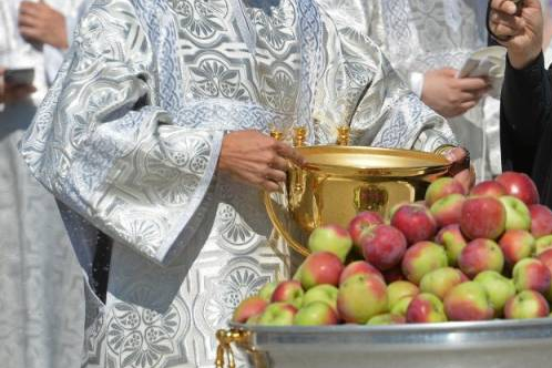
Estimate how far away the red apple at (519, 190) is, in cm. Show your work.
Endpoints: (495, 178), (539, 201)
Physical size ≈ 10.4 cm
Size in pixels = √((539 − 495)² + (201 − 178)²) = 50 px
Focal length ≈ 3500 px
Depth = focal length × physical size / size in pixels = 3500 × 10.4 / 50 = 728.0 cm
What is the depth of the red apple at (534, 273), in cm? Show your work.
Endpoints: (512, 275), (551, 275)
Physical size ≈ 7.4 cm
Size in pixels = 551 − 512 = 39 px
Depth = focal length × physical size / size in pixels = 3500 × 7.4 / 39 = 664.1 cm
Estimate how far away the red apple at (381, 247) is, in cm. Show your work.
Endpoints: (364, 235), (401, 262)
Physical size ≈ 8.9 cm
Size in pixels = √((401 − 364)² + (262 − 235)²) = 46 px
Depth = focal length × physical size / size in pixels = 3500 × 8.9 / 46 = 677.2 cm
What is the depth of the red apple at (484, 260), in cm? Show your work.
Endpoints: (458, 259), (504, 259)
Physical size ≈ 8.9 cm
Size in pixels = 504 − 458 = 46 px
Depth = focal length × physical size / size in pixels = 3500 × 8.9 / 46 = 677.2 cm
